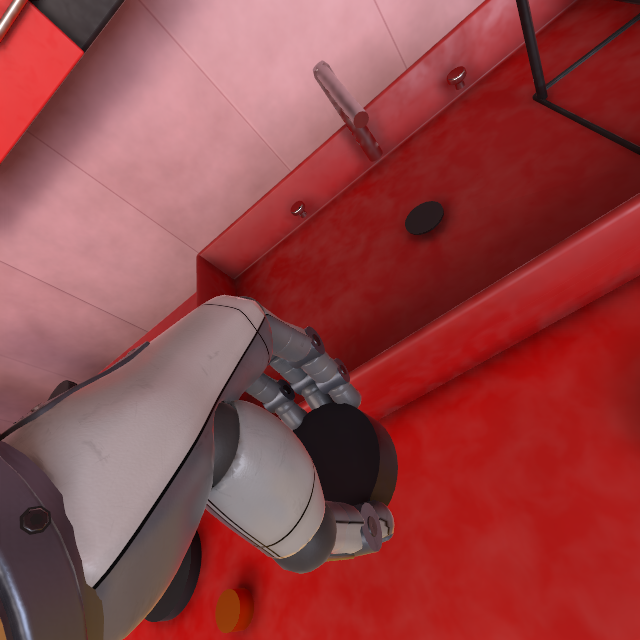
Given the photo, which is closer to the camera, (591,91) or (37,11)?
(591,91)

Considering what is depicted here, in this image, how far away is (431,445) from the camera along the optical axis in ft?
1.63

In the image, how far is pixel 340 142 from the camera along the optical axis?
2.581ft

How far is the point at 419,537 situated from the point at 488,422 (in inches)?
6.48

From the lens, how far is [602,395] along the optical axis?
412mm

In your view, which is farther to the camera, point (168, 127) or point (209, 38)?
point (168, 127)

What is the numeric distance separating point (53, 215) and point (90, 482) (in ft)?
5.10

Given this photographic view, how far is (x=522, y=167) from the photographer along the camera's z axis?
0.60m

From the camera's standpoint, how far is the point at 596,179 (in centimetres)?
51.5

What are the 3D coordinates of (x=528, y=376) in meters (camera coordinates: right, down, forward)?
(0.260, 0.071, 0.466)

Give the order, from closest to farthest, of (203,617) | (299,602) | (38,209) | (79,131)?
(299,602) < (203,617) < (79,131) < (38,209)

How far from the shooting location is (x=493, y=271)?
544 mm

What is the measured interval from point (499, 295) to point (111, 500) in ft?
1.37

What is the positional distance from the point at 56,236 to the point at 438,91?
4.374 feet

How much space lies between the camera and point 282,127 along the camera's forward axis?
1.25 meters

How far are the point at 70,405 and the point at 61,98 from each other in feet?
4.47

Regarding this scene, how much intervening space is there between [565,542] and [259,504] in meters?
0.42

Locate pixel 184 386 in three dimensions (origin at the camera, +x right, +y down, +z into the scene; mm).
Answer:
(-32, 16, 89)

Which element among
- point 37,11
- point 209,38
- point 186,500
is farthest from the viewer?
point 209,38

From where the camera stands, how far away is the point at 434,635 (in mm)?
403

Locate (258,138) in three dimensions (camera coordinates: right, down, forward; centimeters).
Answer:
(-20.8, -61.2, 125.8)

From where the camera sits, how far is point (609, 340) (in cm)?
43.2

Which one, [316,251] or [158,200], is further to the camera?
[158,200]
